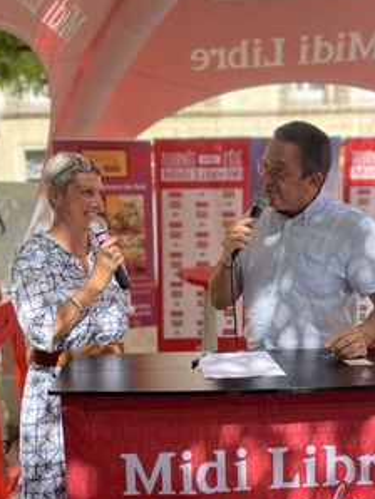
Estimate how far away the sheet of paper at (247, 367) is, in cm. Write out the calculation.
Endpoints: (197, 366), (277, 363)
Physical size: about 24.2 cm
Size in the image = sqrt((277 - 197)^2 + (366 - 363)^2) = 80 px
Focal length: about 670 px
Distance from the camera = focal length * physical size / size in the image = 670 * 24.2 / 80 = 202.7 cm
